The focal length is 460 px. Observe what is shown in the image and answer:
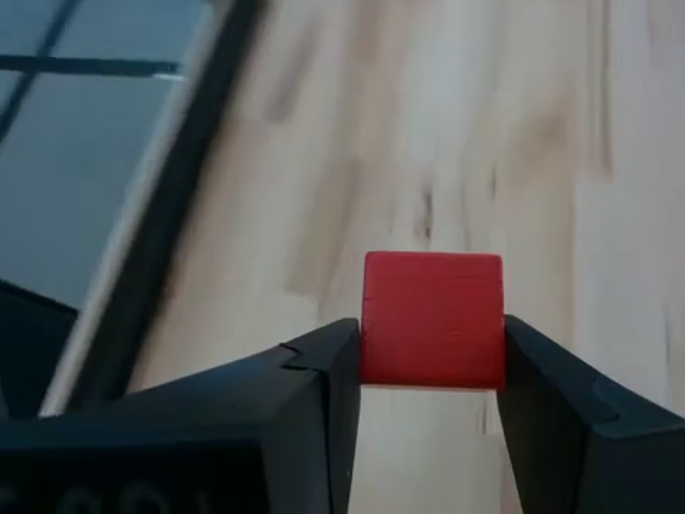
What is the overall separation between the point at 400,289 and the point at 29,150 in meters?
1.836

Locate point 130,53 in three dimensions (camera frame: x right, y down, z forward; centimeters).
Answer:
(-73.4, -70.9, 167.1)

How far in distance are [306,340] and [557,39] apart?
28.9 cm

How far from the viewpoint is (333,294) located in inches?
9.88

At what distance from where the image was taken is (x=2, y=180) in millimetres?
1555

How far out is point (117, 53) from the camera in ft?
5.530

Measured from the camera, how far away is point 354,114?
0.296 m

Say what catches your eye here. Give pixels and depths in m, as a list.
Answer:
- small red block [434,317]: 0.099 m

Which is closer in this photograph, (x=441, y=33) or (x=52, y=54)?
(x=441, y=33)

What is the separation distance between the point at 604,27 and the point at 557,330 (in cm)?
20.4

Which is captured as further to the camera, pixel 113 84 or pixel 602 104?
pixel 113 84

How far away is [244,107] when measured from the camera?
1.038 feet

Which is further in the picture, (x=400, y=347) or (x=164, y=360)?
(x=164, y=360)

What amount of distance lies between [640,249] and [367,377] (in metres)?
0.198

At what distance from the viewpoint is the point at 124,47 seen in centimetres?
169.2

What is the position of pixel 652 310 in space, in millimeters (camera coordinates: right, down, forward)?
(152, 26, 213)

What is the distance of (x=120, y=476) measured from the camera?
0.037 meters

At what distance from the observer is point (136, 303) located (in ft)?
0.857
